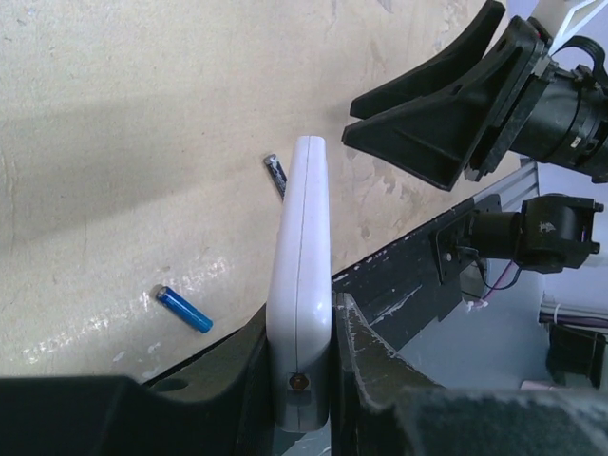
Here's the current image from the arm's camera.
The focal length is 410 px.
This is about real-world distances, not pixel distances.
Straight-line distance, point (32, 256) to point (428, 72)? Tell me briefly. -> ~271 millimeters
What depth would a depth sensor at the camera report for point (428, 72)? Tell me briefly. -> Depth: 287 millimeters.
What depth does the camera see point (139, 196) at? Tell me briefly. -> I'd say 255 millimeters.
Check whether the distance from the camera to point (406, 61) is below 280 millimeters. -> no
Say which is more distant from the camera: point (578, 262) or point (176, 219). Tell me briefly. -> Point (578, 262) sits farther back.
